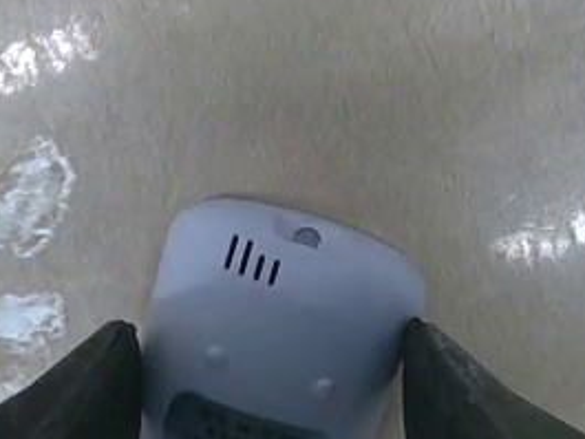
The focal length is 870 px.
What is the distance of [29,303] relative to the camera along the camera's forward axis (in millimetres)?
160

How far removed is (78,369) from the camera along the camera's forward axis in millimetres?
116

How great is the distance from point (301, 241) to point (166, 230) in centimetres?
2.6

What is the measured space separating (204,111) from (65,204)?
3.0cm

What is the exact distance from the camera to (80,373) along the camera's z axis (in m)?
0.12

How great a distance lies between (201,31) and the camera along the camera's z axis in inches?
5.82

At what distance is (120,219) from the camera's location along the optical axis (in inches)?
6.13

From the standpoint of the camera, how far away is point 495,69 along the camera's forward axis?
0.482 feet

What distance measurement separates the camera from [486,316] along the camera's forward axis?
0.16 meters

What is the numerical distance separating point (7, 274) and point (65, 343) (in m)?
0.02

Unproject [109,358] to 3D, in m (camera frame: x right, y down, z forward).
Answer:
(-0.026, 0.020, 0.122)

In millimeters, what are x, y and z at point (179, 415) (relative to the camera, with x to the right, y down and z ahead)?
(-18, 32, 141)

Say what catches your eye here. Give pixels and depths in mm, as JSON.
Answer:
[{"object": "remote", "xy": [266, 404], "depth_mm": 141}]

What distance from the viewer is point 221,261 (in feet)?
0.46

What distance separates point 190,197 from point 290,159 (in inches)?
0.74
